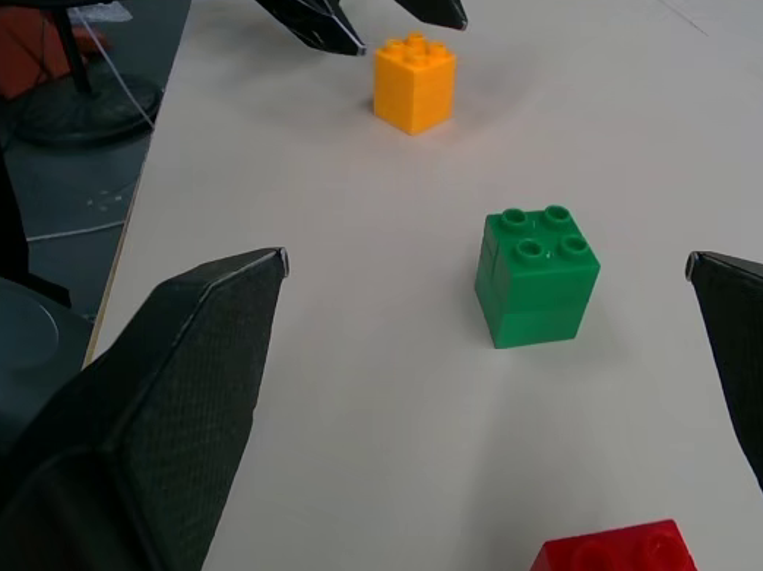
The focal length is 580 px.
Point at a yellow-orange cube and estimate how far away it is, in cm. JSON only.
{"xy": [417, 67], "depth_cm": 26.5}
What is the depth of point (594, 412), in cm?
18.0
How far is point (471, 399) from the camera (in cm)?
18.0
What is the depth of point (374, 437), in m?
0.166
